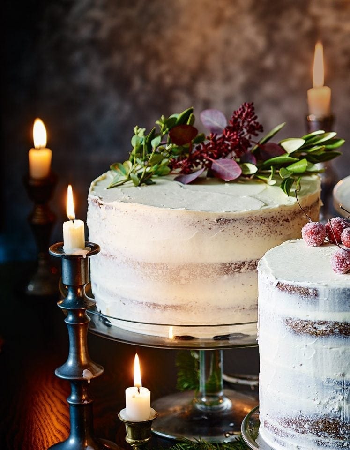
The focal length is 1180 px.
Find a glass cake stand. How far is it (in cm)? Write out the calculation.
Location: (211, 394)
Edges: (97, 311), (239, 433)
Apparent size = sqrt((239 - 97)^2 + (433 - 311)^2) = 187 px
Real size: about 18.4 cm
Distance = focal length * real size / apparent size = 1180 * 18.4 / 187 = 116.1 cm
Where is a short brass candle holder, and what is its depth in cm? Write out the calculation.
Location: (41, 236)
Edges: (40, 178), (42, 296)
Apparent size = sqrt((42 - 40)^2 + (296 - 178)^2) = 118 px
Real size: about 14.9 cm
Distance = focal length * real size / apparent size = 1180 * 14.9 / 118 = 149.0 cm
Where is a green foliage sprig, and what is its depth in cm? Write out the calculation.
Location: (222, 152)
Edges: (112, 165), (338, 152)
Apparent size = sqrt((338 - 112)^2 + (165 - 152)^2) = 226 px
Real size: about 22.1 cm
Distance = focal length * real size / apparent size = 1180 * 22.1 / 226 = 115.4 cm
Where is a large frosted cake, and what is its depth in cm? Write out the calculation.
Location: (188, 247)
Edges: (91, 271), (317, 215)
Apparent size = sqrt((317 - 91)^2 + (271 - 215)^2) = 233 px
Real size: about 21.2 cm
Distance = focal length * real size / apparent size = 1180 * 21.2 / 233 = 107.4 cm
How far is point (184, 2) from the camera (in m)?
1.723
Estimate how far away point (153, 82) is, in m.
1.774
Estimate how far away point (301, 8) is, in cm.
171.1
